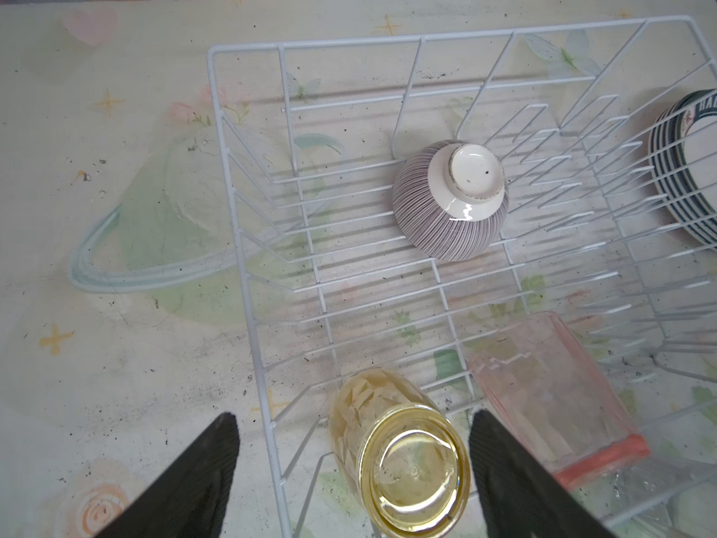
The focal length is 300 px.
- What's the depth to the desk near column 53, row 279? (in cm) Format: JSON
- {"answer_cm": 25.9}
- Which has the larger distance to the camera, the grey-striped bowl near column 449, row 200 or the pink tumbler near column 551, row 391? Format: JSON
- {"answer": "grey-striped bowl"}
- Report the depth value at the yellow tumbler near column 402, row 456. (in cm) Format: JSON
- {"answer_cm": 16.6}
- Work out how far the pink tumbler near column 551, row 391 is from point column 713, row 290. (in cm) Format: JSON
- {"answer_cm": 34.4}
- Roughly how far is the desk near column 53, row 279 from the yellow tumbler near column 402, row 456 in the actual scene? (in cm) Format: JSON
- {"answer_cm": 31.4}
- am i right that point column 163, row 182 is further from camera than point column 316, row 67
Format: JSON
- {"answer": false}
